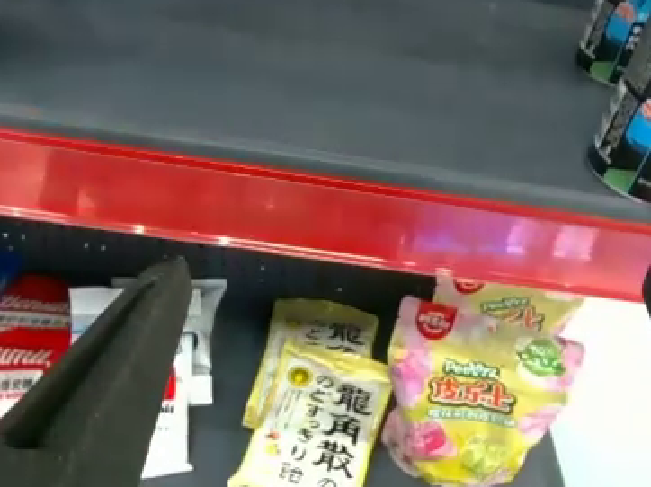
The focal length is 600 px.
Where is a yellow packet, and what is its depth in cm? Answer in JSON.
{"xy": [312, 439], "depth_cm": 63.1}
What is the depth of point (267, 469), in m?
0.605
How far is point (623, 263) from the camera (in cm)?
30.0
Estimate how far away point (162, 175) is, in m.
0.274
